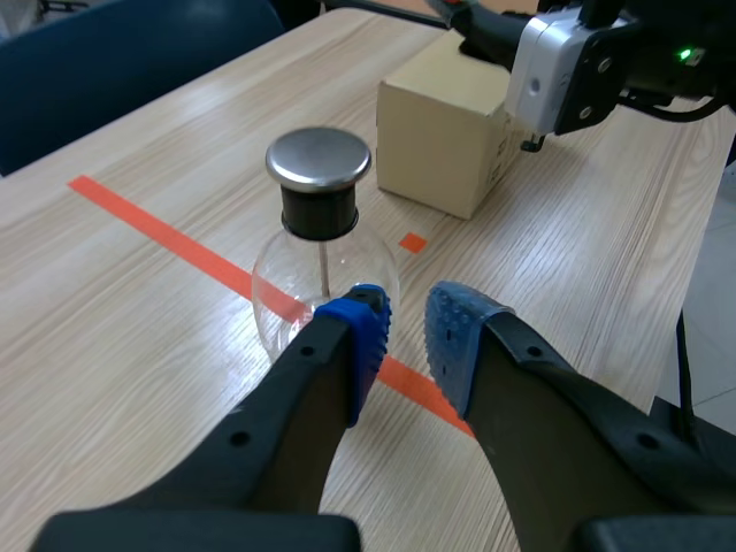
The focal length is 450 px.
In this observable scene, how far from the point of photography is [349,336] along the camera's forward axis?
98 mm

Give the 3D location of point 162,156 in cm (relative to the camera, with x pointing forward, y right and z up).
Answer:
(46.5, -21.6, 13.3)

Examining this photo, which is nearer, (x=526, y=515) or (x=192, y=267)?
(x=526, y=515)

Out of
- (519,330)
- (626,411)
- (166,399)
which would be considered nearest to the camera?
(626,411)

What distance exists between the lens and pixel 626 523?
44 millimetres

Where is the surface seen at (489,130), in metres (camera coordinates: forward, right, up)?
(0.337, 0.088, 0.116)

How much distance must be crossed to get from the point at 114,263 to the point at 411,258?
0.244 m

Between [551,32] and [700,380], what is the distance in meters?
1.317

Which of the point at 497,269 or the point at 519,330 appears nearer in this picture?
the point at 519,330

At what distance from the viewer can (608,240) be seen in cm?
38.8

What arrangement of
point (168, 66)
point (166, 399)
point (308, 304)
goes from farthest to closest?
point (168, 66)
point (166, 399)
point (308, 304)

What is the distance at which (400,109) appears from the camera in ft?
1.192

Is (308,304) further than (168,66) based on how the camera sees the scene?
No

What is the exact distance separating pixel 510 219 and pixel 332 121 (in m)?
0.233

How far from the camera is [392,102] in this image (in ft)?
1.192

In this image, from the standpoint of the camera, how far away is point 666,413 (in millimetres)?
513

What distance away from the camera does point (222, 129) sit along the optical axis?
0.498 m

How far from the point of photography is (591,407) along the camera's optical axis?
0.230ft

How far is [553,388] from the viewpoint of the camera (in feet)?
0.248

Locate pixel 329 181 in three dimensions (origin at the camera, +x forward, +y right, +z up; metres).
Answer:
(0.198, -0.018, 0.046)

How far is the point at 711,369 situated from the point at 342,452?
1.288 meters

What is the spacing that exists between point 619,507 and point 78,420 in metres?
0.317

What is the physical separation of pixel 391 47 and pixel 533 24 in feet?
1.742
